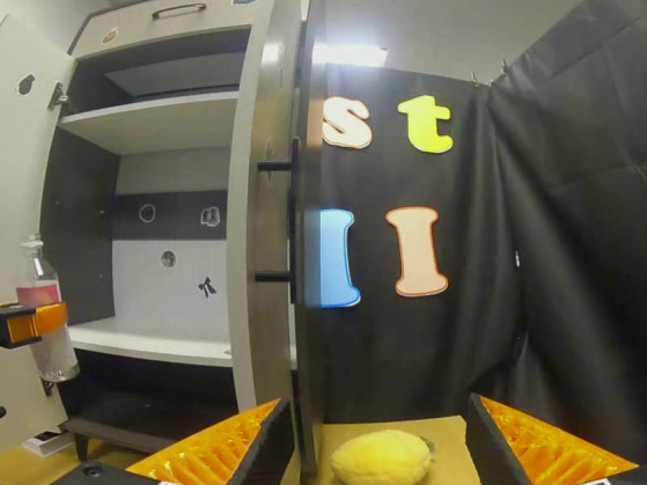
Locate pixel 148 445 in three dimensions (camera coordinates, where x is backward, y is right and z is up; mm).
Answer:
(-516, -329, -401)

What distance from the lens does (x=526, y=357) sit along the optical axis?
0.959m

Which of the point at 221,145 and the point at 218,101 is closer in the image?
the point at 218,101

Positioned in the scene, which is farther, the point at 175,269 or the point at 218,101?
the point at 175,269

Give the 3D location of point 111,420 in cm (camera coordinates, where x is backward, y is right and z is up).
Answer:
(-59.3, -45.6, -40.8)

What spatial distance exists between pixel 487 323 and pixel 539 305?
174 mm

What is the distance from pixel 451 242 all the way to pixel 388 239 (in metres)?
0.202

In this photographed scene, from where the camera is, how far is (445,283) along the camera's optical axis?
3.459 feet

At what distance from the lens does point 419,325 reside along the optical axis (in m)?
1.029

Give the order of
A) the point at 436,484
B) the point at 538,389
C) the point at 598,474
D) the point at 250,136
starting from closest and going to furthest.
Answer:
the point at 598,474
the point at 250,136
the point at 436,484
the point at 538,389

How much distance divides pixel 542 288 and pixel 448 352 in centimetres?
35.3

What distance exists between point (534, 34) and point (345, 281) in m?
2.113

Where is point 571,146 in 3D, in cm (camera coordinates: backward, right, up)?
(-77.3, 63.3, 29.1)

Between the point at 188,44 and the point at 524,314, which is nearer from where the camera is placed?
the point at 188,44

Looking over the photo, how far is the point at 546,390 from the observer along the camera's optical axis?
2.781ft

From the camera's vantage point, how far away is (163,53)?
2.250 feet

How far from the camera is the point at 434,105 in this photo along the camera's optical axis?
1.200m

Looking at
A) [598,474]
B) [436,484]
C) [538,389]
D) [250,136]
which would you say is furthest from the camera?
[538,389]

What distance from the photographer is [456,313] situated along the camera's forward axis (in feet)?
3.411

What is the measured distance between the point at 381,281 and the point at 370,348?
0.736 feet

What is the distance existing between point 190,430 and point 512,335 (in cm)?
93.6

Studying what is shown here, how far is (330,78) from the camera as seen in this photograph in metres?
1.203

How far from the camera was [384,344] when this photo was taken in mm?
1020
